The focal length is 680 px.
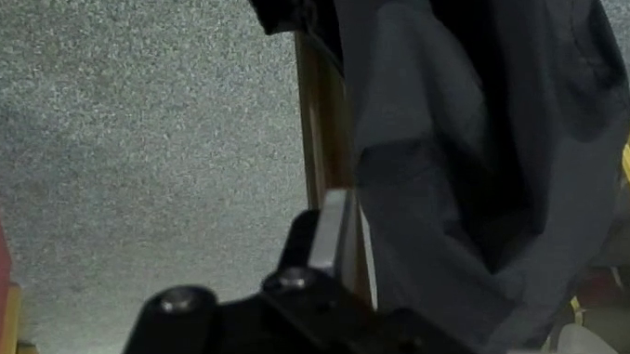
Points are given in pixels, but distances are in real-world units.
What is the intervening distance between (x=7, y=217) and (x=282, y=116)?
125.5 centimetres

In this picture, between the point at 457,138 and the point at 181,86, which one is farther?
the point at 181,86

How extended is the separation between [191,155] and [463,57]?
256.9 centimetres

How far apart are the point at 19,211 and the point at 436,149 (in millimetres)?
2978

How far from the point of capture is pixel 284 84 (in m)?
2.471

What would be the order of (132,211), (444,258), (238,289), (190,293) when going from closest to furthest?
(190,293) → (444,258) → (132,211) → (238,289)

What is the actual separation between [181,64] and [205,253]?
1488mm

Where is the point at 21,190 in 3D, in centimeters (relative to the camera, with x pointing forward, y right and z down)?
(284.2, -113.2, 4.5)

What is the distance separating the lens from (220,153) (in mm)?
2815

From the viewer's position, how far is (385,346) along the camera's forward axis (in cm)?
9.2

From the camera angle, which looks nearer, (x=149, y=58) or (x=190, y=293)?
(x=190, y=293)

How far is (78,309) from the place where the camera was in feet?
12.890

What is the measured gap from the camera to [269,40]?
225.3cm

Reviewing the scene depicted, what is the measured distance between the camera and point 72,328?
413.5 cm

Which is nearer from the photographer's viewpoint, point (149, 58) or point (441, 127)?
point (441, 127)

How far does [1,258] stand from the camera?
3.121 meters

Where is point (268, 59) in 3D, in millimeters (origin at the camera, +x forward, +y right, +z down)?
(2340, -157, -404)

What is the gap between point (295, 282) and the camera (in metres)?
0.115

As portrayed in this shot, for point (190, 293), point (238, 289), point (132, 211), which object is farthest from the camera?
point (238, 289)

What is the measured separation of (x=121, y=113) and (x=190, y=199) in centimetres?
69.6

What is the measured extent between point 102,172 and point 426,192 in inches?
106.31

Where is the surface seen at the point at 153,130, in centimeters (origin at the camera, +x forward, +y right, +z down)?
(262.0, -59.1, -17.7)

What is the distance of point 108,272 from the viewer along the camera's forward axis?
3.616 m
